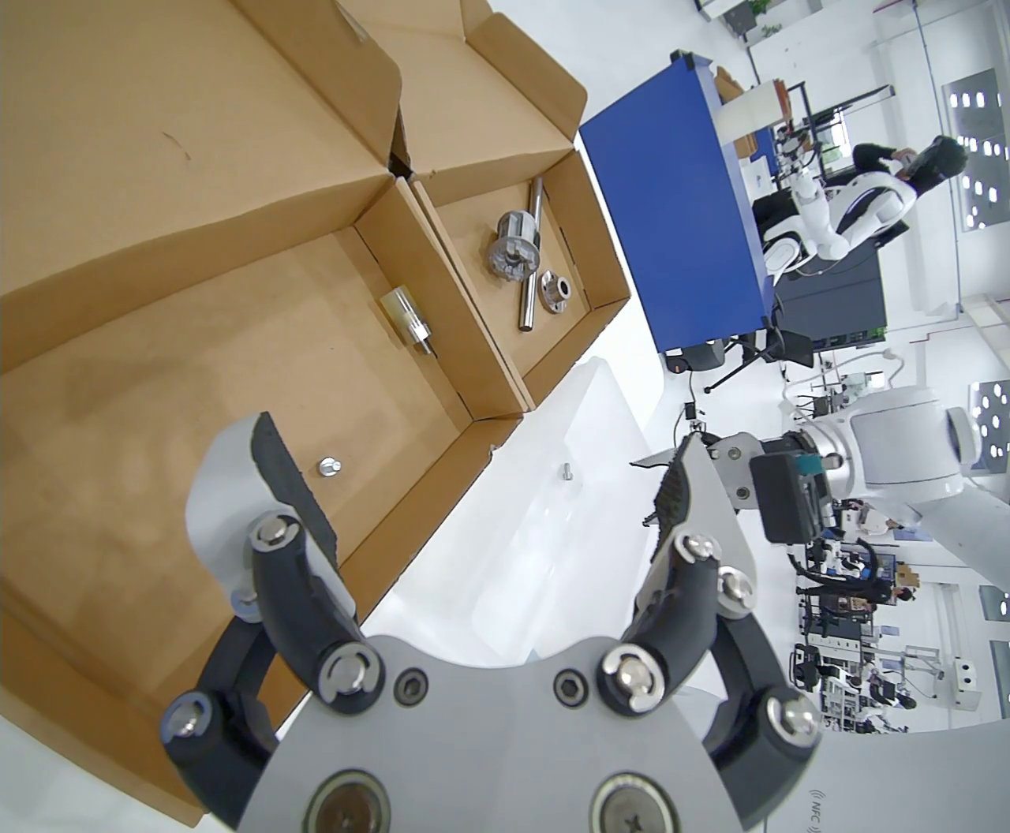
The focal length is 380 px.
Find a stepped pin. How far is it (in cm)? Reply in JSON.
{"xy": [406, 314], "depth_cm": 30.9}
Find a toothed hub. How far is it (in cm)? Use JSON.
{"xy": [510, 248], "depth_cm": 39.5}
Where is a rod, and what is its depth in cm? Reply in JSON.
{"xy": [528, 306], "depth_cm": 44.8}
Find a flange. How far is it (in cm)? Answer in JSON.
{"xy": [557, 289], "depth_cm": 49.0}
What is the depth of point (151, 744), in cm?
16.3
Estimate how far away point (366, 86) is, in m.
0.233
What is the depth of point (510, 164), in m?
0.390
